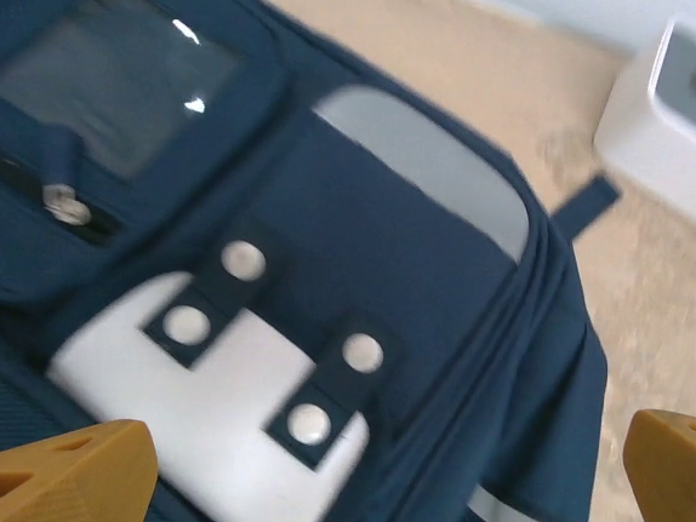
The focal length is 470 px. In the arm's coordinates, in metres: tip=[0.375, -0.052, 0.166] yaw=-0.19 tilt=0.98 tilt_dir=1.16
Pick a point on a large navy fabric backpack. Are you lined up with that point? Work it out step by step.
Large navy fabric backpack: at (398, 280)
Going straight down, the gripper lands at: (304, 468)
Offset right in the picture: about 0.031 m
Offset up in the picture: about 0.073 m
Picture right, in the arm's axes = (cos(yaw), sin(yaw)) = (cos(-0.19), sin(-0.19)) = (0.982, -0.189)
Picture up, in the arm's axes = (-sin(yaw), cos(yaw)) = (0.189, 0.982)
Move = offset right * picture right + offset up * picture up = 0.031 * (0.982, -0.189) + 0.073 * (0.189, 0.982) = (0.044, 0.066) m
Goal = tip + move = (0.375, -0.052) + (0.044, 0.066) = (0.419, 0.014) m
Length of the move = sqrt(0.044^2 + 0.066^2) = 0.079 m
Lined up (within 0.02 m)? 0.079 >= 0.02, so no
